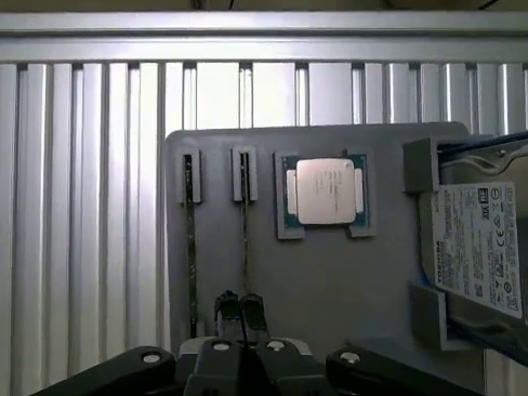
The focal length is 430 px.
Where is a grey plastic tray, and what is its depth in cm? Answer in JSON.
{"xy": [332, 289], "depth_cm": 28.4}
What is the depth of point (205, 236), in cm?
28.7
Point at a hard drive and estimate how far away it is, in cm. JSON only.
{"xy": [487, 215], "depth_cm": 20.7}
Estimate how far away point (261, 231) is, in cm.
28.6
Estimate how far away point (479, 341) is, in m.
0.22
